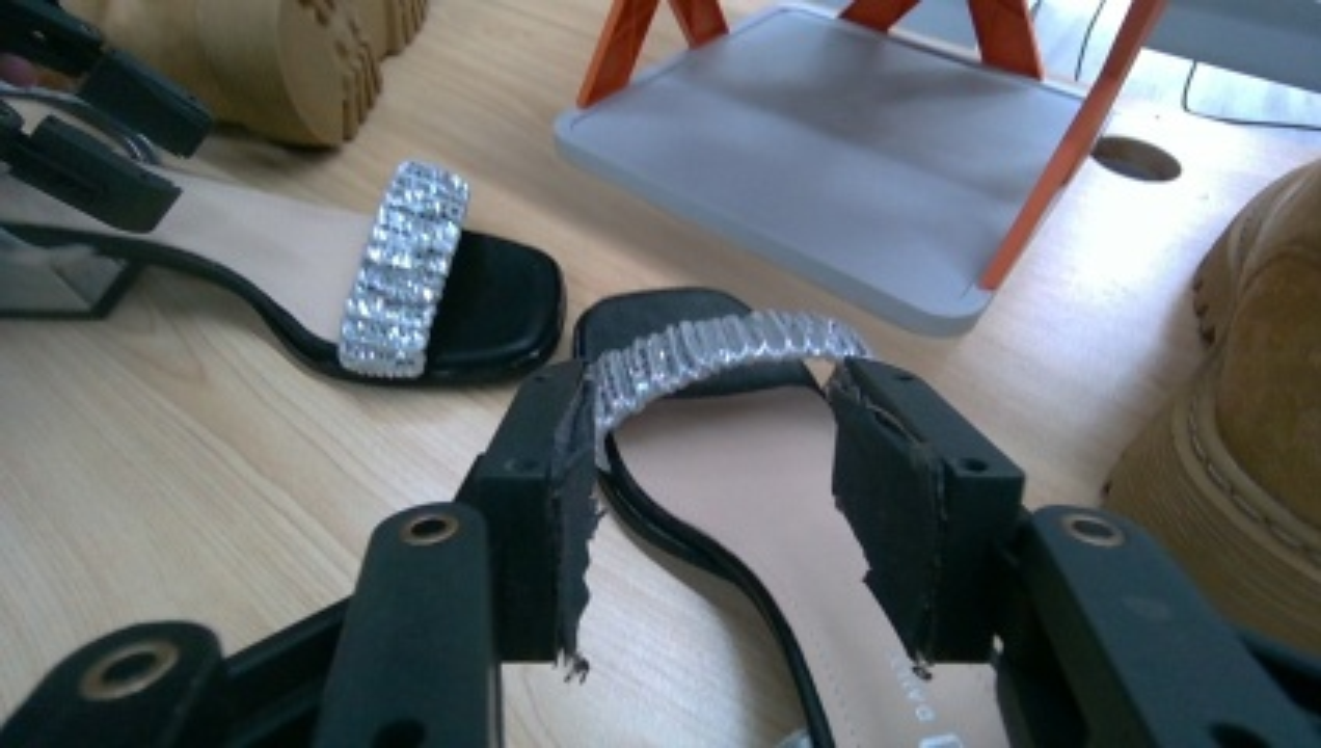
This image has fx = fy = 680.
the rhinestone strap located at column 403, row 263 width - 3 cm
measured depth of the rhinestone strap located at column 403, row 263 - 24 cm
